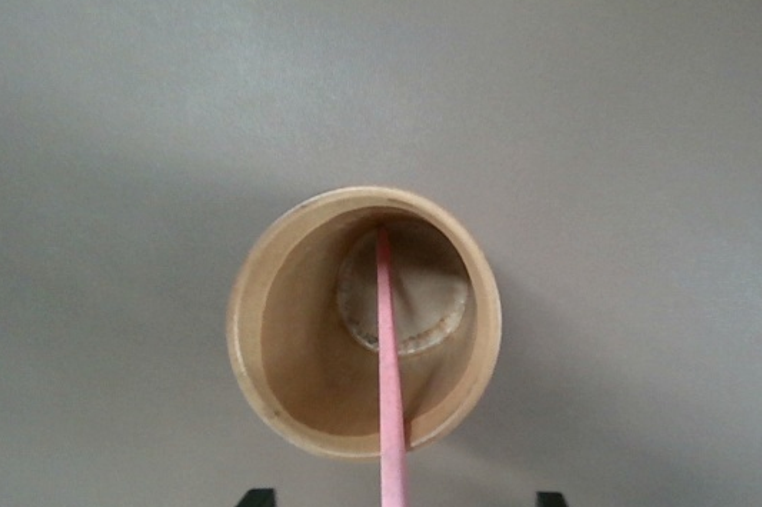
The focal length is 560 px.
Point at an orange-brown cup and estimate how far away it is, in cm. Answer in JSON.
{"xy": [279, 353], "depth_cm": 18.4}
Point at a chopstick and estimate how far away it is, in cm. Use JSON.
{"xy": [395, 467], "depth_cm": 15.3}
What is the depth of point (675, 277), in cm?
28.4
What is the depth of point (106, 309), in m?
0.292
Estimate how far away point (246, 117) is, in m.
0.278
